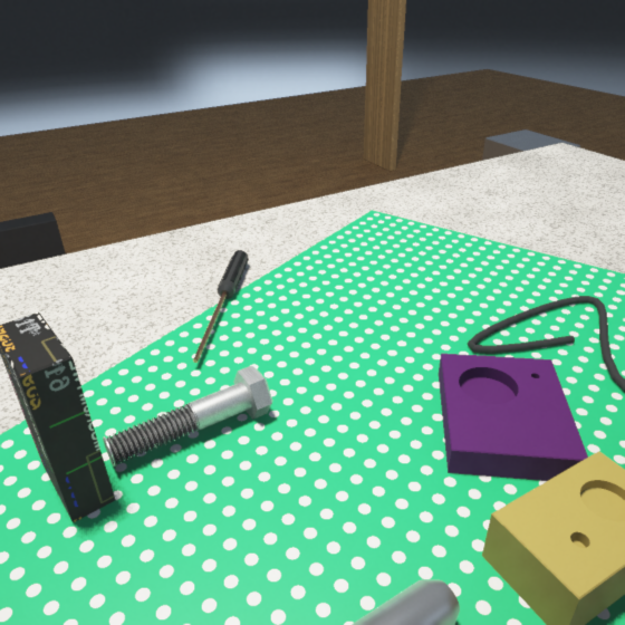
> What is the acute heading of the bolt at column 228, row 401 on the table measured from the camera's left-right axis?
33°
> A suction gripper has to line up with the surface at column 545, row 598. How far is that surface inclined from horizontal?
90°
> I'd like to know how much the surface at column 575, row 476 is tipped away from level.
0°
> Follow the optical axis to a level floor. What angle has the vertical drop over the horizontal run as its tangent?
32°
